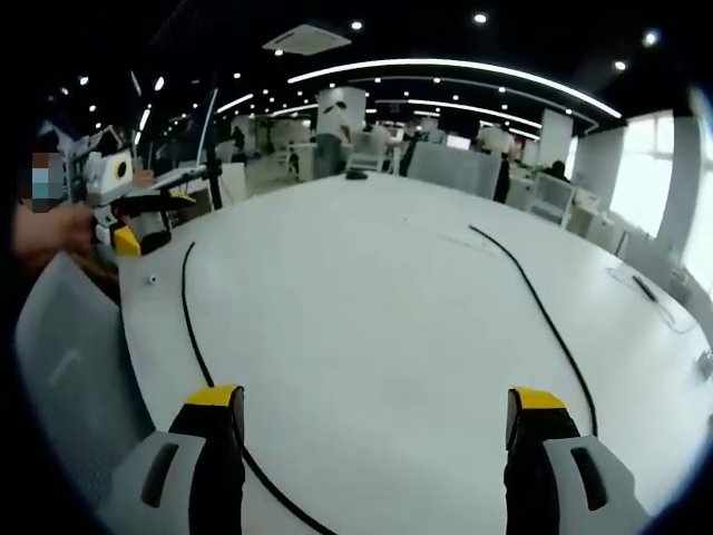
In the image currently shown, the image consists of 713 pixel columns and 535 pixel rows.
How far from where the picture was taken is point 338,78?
172.30 inches

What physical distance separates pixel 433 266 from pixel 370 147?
2.987 m

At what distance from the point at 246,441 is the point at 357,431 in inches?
3.67

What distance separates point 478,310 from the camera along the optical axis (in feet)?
0.972

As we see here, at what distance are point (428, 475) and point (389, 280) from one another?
0.861 ft

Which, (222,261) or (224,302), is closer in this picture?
(224,302)

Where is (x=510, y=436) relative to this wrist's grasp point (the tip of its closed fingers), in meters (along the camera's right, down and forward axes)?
(0.047, -0.005, -0.068)

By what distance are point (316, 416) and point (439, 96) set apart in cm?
680.8

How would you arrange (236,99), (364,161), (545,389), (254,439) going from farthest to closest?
(236,99) > (364,161) > (545,389) > (254,439)

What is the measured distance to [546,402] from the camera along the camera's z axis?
0.059 m

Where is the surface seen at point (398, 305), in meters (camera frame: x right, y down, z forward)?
(0.042, 0.038, 0.298)

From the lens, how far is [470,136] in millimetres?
2683

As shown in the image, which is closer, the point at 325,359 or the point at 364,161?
the point at 325,359

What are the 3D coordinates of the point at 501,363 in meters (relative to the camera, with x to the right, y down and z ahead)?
(0.153, 0.098, 0.220)

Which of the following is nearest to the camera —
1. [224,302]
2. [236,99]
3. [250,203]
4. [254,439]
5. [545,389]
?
[254,439]

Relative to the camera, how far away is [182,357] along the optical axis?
196mm

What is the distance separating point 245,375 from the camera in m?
0.197

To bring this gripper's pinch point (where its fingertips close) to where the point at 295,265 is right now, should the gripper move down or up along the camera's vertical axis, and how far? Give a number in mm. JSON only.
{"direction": "up", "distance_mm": 79}

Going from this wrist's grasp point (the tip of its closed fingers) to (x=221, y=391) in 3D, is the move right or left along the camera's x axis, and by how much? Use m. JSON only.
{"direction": "left", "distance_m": 0.056}

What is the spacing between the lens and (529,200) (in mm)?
2065

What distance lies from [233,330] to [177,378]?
0.304 ft

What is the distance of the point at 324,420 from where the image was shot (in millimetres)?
169

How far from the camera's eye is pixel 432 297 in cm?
31.6

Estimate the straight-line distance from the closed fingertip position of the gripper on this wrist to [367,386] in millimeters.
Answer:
86

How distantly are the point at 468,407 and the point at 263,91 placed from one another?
691.7 cm

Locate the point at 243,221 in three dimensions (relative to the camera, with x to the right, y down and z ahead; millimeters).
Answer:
(-304, -138, 524)

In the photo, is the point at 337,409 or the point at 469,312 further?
the point at 469,312
